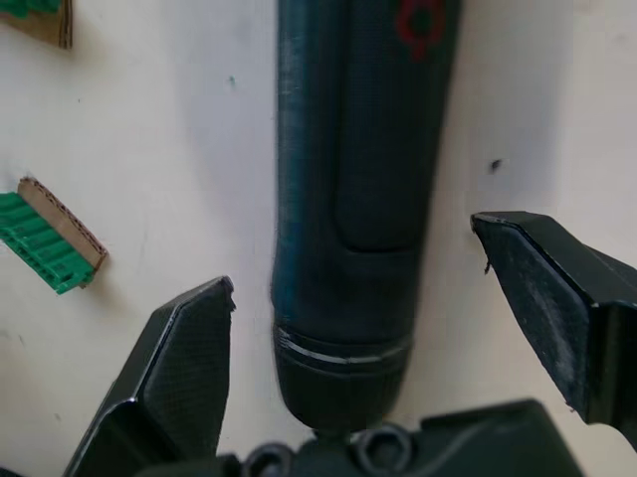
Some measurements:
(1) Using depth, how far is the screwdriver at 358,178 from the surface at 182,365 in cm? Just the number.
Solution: 5.2
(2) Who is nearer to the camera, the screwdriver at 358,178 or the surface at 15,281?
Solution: screwdriver at 358,178
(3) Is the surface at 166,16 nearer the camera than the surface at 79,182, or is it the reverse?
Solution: surface at 166,16
